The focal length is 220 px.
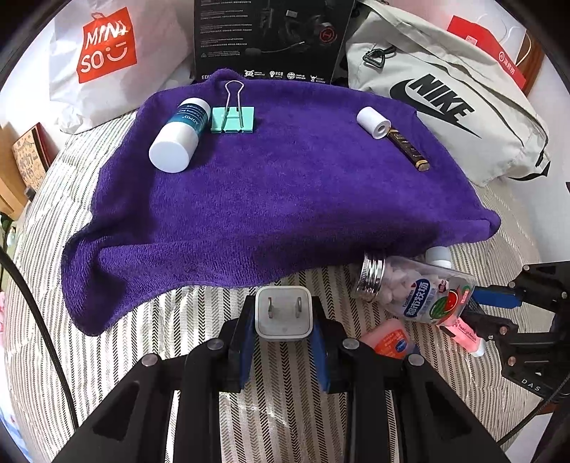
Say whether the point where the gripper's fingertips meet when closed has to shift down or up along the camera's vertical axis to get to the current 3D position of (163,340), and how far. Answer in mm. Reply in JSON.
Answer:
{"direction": "down", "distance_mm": 22}

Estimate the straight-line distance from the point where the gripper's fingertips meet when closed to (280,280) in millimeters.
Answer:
15

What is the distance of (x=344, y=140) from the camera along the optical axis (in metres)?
0.205

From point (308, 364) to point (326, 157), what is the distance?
0.169 metres

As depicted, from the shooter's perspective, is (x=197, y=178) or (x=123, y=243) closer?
(x=123, y=243)

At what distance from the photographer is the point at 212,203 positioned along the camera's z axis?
0.150 m

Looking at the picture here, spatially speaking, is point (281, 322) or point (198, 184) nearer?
point (281, 322)

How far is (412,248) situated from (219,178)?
153 mm

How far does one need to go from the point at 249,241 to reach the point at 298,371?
0.079 metres

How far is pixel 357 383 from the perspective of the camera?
0.182 feet

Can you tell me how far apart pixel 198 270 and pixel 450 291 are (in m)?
0.146

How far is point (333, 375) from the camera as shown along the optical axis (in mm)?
64

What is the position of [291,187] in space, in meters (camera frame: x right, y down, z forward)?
(0.007, -0.046, 0.165)

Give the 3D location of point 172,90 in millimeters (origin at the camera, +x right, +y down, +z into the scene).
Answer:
(-123, -175, 176)

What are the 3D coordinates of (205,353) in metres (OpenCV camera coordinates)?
(-0.028, 0.039, 0.070)

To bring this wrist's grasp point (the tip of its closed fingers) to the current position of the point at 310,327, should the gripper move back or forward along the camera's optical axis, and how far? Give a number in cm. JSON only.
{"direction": "back", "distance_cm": 3.5}

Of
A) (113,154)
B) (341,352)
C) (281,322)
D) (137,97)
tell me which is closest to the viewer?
(341,352)

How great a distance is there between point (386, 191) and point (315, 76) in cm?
23.3

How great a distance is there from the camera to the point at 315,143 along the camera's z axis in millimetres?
195

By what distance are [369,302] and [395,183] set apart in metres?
0.127

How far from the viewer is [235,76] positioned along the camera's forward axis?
19.6 cm

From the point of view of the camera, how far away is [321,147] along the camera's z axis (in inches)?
7.59

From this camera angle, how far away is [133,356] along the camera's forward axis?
0.101m

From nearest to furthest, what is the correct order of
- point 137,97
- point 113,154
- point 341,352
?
point 341,352, point 113,154, point 137,97

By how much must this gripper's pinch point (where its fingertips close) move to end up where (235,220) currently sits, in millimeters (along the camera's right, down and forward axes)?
(-31, -53, 16)

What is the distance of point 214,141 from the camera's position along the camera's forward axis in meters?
0.181

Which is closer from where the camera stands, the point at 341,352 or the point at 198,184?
the point at 341,352
